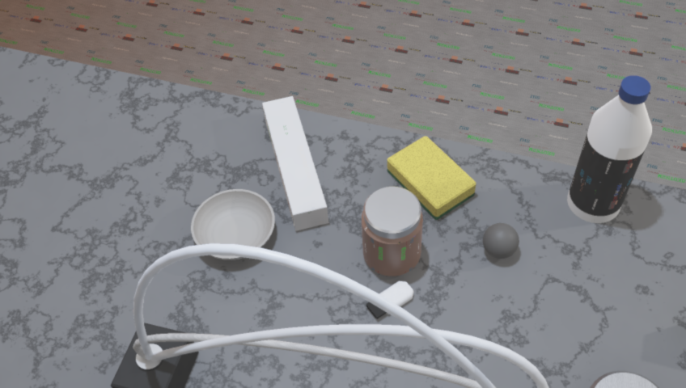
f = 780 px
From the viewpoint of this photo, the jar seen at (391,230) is 86 cm away.
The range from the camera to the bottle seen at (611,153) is 86 cm.
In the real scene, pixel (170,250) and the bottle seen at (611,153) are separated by 54 cm, point to point.
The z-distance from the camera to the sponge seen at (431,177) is 99 cm.
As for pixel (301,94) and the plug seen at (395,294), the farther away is pixel (301,94).
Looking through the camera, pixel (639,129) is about 84 cm away.
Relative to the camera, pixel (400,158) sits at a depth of 101 cm.
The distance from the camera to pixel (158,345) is 84 cm.
